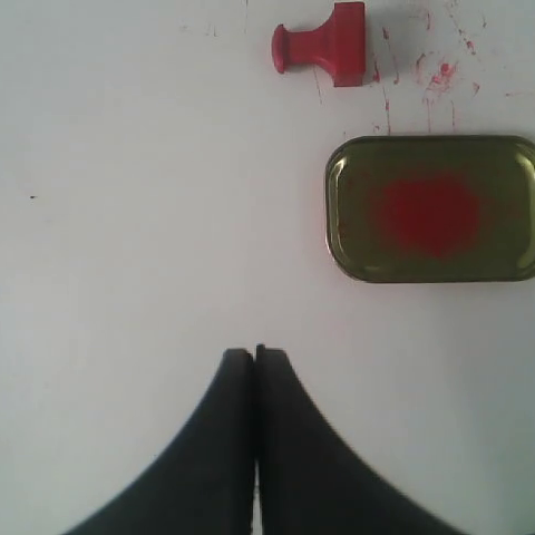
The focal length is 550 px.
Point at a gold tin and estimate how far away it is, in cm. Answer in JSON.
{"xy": [434, 208], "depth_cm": 32.3}
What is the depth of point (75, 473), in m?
0.296
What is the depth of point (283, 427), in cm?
8.4
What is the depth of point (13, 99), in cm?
32.0
